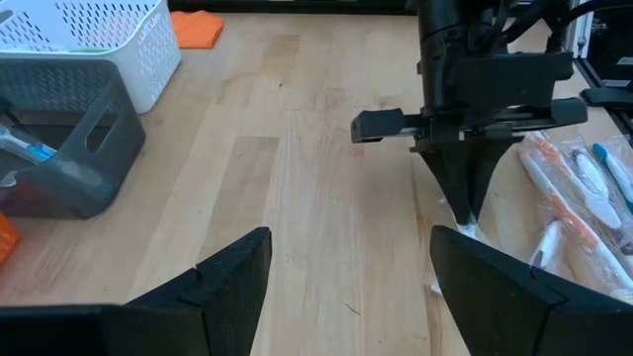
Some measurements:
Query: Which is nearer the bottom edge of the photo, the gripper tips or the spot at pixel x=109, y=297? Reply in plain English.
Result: The spot at pixel x=109, y=297 is closer to the bottom edge than the gripper tips.
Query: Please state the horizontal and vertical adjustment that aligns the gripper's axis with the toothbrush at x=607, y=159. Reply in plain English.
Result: In gripper coordinates, pointing the fingers straight at the toothbrush at x=607, y=159 calls for a shift of 27.3 centimeters to the right and 3.1 centimeters down.
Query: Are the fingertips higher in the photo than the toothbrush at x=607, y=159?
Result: No.
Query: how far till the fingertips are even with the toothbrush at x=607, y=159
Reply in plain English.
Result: Around 20.4 centimeters to go.
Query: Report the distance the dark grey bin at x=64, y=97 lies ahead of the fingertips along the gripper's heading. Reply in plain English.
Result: Close to 26.4 centimeters.
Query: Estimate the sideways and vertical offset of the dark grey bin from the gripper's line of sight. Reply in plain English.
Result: Just 29.3 centimeters to the left and 2.3 centimeters up.
